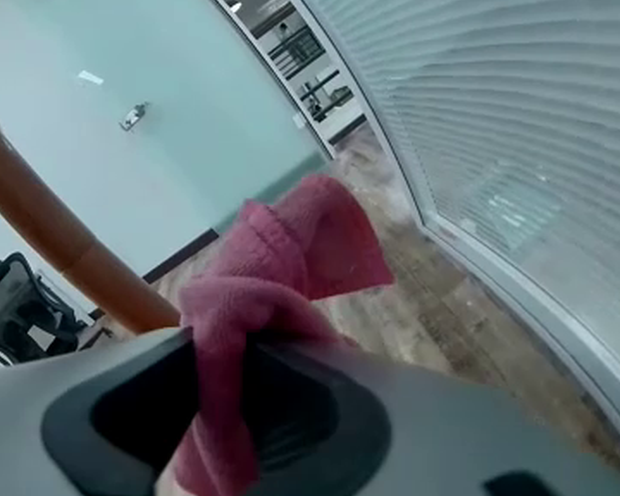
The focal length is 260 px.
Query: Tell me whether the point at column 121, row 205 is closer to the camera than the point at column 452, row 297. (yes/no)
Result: No.
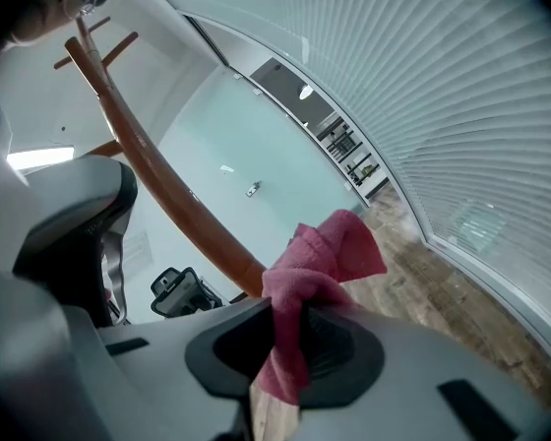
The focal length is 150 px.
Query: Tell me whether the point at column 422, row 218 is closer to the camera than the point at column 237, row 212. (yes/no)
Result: Yes.
